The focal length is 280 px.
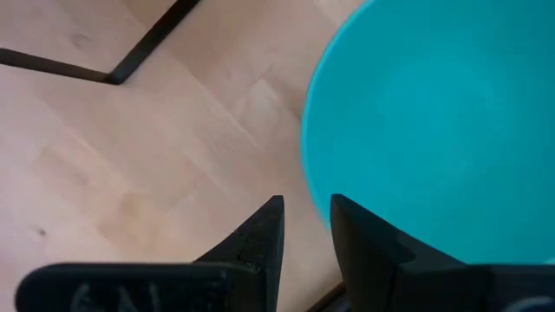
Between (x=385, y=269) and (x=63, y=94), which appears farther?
(x=63, y=94)

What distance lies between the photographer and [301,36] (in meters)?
0.196

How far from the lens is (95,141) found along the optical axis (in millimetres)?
212

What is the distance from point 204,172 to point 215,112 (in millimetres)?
46

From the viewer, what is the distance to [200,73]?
202 millimetres

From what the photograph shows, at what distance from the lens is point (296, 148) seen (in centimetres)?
20.7

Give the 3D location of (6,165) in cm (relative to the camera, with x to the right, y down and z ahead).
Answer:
(-21.3, 0.5, 21.7)

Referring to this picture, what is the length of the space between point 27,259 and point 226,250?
26.2 centimetres

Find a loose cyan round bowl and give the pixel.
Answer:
[434,121]

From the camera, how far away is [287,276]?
221 millimetres

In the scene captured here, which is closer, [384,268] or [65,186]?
[384,268]

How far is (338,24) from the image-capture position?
0.194 metres

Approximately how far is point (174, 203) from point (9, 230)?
5.52 inches

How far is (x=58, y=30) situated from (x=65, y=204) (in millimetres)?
130

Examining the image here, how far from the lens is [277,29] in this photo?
0.644 feet

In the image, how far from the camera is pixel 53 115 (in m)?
0.210

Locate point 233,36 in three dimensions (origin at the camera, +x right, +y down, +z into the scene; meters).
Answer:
(-0.032, -0.087, 0.198)

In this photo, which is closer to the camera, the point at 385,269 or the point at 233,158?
the point at 385,269
